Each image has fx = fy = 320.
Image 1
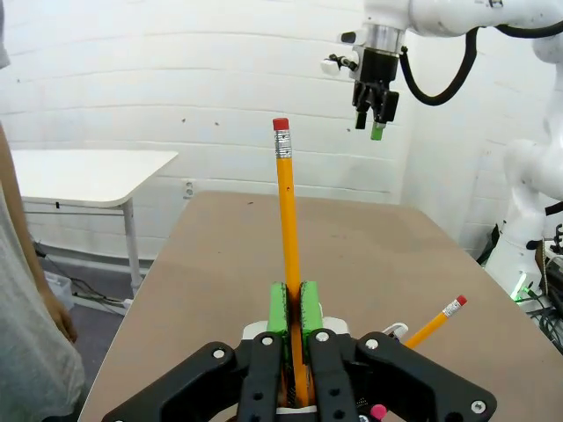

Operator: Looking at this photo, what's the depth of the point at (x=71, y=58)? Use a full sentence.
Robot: The camera is separated from the point at (x=71, y=58) by 138 cm.
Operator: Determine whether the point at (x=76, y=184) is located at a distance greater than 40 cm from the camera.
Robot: yes
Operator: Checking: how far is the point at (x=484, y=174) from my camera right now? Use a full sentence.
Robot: As far as I can tell, the point at (x=484, y=174) is 175 cm from the camera.
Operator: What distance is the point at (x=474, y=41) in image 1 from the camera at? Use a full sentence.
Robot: The point at (x=474, y=41) in image 1 sits 43 cm from the camera.
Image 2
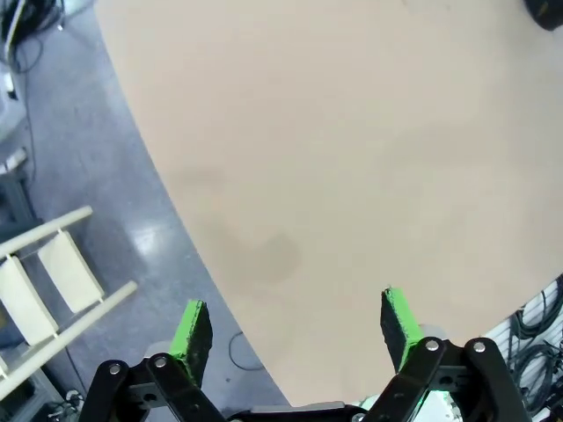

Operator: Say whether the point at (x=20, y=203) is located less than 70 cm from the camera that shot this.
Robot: no
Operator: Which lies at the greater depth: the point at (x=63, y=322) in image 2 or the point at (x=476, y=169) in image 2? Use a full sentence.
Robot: Looking at the point at (x=63, y=322) in image 2 and the point at (x=476, y=169) in image 2, the one further back is the point at (x=63, y=322) in image 2.
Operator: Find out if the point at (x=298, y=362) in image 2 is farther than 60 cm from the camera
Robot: no
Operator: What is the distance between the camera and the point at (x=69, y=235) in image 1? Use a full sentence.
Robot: As far as I can tell, the point at (x=69, y=235) in image 1 is 183 cm from the camera.
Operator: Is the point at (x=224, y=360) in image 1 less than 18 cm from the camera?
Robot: yes
